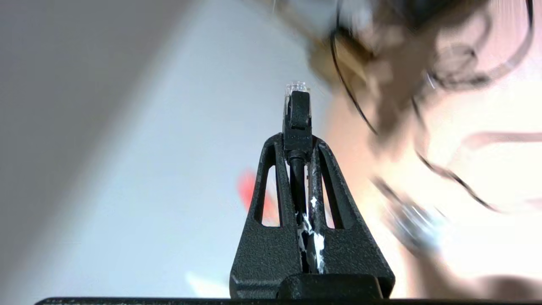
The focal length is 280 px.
Check whether the distance from the camera to point [453, 251] exceeds 10 centimeters. Reply YES or NO.
Answer:
YES
Not the pixel distance, the real one: how far is point [367, 98] from point [453, 251]? Round it.
Answer:
About 38 centimeters.
Estimate the distance between the camera and point [340, 46]. Round it.
Answer:
That's 60 centimeters.
